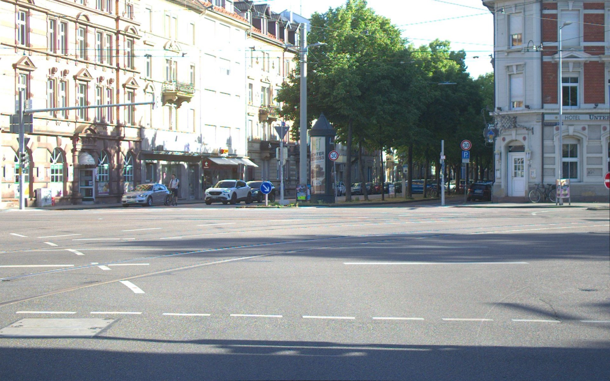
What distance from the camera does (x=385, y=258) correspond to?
18111 mm

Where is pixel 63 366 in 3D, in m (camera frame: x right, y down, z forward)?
(-1.76, 1.32, 8.00)

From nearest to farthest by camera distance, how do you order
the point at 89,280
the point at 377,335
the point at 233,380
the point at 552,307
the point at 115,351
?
the point at 233,380 → the point at 115,351 → the point at 377,335 → the point at 552,307 → the point at 89,280

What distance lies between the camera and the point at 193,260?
17.4 metres

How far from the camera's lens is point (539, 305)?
1220 cm

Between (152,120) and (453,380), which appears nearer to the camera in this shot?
(453,380)

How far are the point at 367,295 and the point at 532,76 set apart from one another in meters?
47.5

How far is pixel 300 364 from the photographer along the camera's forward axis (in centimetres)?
837

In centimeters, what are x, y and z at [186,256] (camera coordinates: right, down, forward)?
(-194, 116, 1816)

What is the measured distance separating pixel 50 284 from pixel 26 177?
48851mm

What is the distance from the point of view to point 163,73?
78789 millimetres

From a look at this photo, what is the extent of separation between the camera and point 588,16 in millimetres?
57574

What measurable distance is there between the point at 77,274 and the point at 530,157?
46.5 metres

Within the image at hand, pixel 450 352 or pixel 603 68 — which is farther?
pixel 603 68

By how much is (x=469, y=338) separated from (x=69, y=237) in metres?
15.5

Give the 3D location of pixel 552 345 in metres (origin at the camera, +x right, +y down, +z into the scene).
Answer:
(2.15, 1.36, 9.39)

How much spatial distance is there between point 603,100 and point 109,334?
51447 mm

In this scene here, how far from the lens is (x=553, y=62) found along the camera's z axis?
57526 mm

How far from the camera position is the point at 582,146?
58.3 metres

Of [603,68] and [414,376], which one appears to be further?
[603,68]

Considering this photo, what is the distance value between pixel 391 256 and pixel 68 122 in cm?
5015

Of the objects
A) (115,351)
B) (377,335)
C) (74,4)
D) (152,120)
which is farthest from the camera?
(152,120)

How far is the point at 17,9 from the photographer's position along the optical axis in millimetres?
60068
